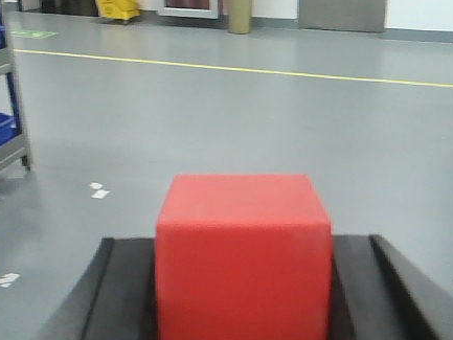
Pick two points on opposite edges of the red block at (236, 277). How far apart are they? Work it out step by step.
Physical size ≈ 3.2 cm
Edges: (156, 277), (330, 277)
Apparent size = 330 - 156 = 174 px
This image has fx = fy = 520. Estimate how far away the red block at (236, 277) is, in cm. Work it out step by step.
Distance = focal length · physical size / apparent size = 520 · 3.2 / 174 = 9.6 cm
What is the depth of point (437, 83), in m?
3.609
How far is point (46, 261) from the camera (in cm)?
174.2
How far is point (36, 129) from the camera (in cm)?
279.1
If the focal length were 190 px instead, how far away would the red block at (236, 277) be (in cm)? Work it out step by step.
Distance = focal length · physical size / apparent size = 190 · 3.2 / 174 = 3.5 cm
